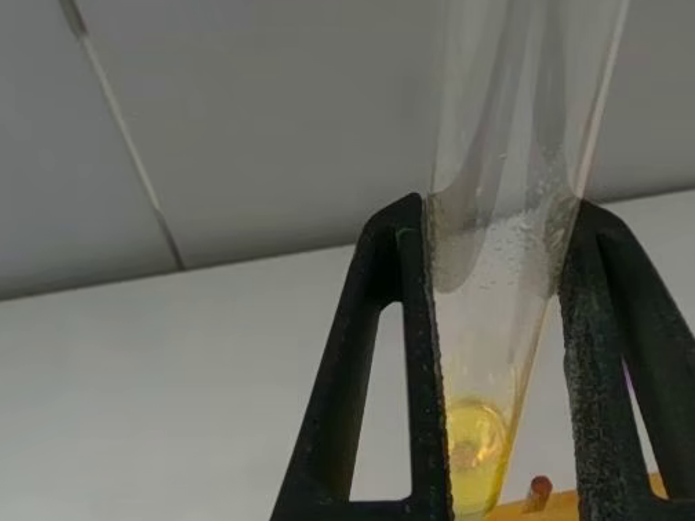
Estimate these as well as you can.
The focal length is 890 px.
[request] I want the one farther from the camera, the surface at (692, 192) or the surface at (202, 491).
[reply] The surface at (692, 192)
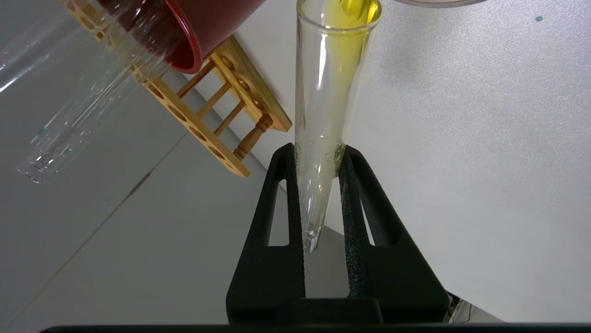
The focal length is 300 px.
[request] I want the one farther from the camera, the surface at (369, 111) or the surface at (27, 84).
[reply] The surface at (27, 84)
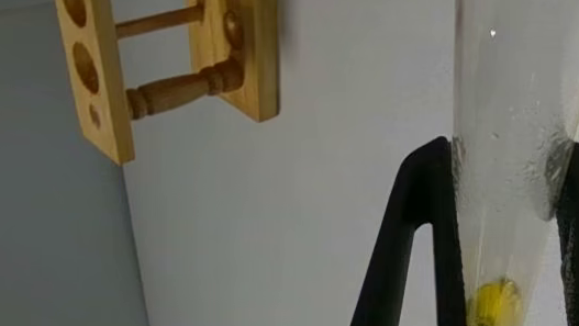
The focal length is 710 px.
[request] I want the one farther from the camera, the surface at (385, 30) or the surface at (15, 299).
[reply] The surface at (15, 299)
